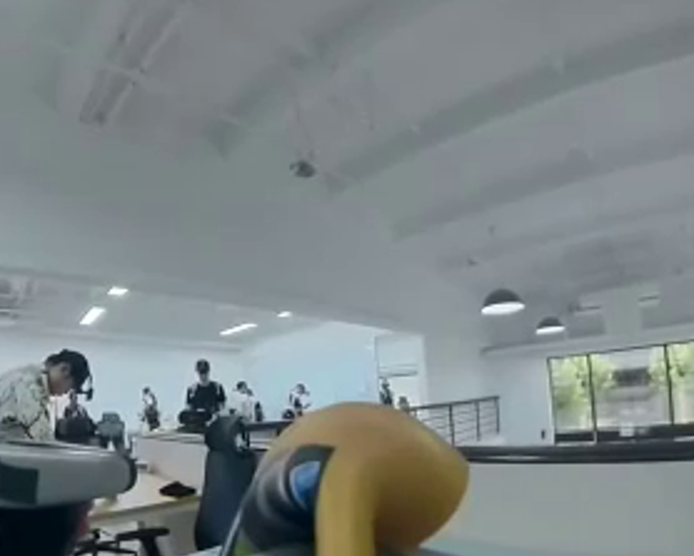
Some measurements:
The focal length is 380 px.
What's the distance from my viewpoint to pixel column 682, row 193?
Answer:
422.1 centimeters
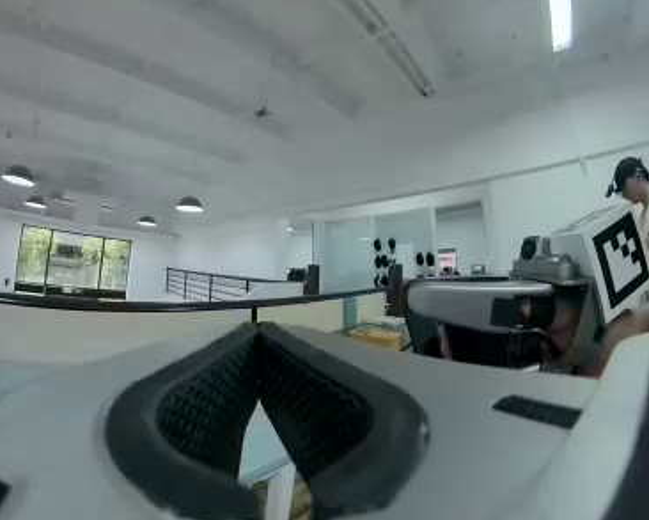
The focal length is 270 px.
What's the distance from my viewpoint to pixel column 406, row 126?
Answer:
356.7 centimeters
